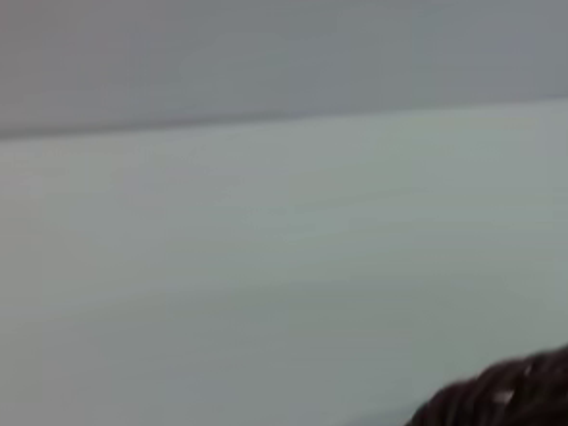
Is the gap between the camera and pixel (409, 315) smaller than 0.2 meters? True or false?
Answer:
False.
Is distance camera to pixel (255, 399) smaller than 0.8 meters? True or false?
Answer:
True.
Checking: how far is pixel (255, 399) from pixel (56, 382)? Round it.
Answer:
~0.07 meters.
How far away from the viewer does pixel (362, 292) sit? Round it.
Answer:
~0.42 meters.
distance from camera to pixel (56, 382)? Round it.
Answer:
~0.38 meters.
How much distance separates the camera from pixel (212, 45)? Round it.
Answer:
~0.43 meters.
